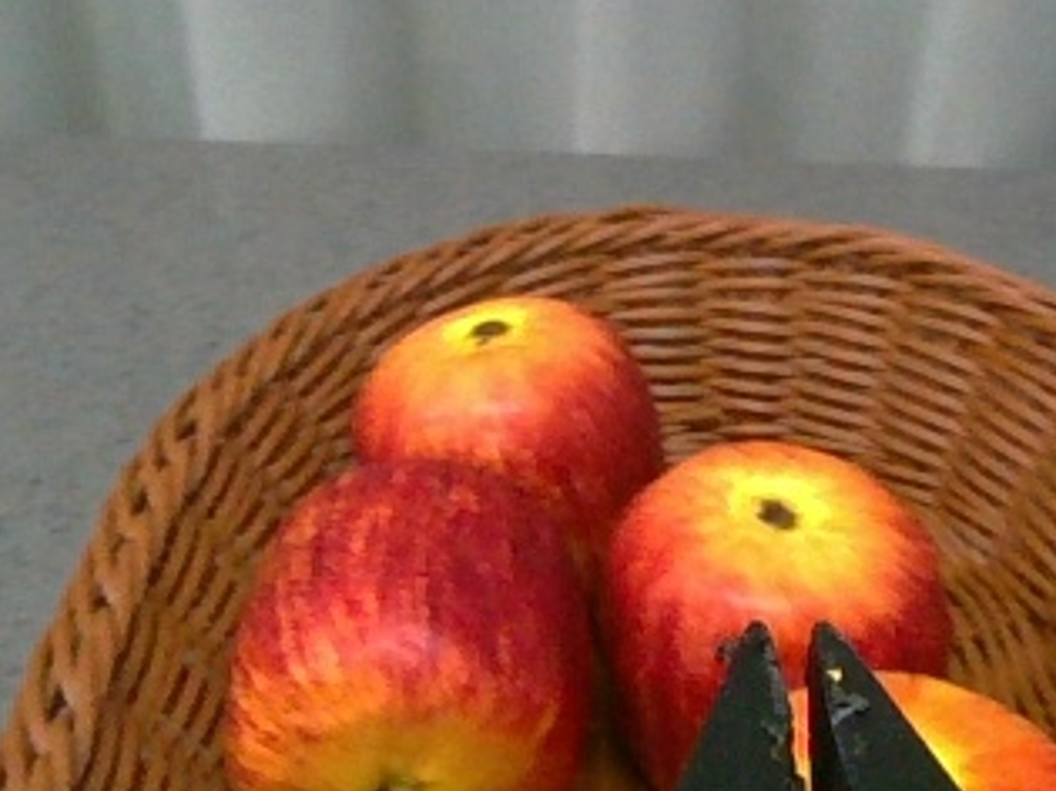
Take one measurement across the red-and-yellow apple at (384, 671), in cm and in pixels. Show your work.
Physical span ≈ 6.0 cm
Endpoints: (236, 650), (588, 700)
Apparent span = √((588 - 236)² + (700 - 650)²) = 356 px
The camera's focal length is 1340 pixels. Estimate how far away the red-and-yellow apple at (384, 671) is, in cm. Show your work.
Depth = focal length · physical span / apparent span = 1340 · 6.0 / 356 = 22.6 cm
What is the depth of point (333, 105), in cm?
57.4
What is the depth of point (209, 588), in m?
0.262
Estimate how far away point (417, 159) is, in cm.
59.1
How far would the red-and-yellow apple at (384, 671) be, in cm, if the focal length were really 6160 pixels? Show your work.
Depth = focal length · physical span / apparent span = 6160 · 6.0 / 356 = 103.8 cm
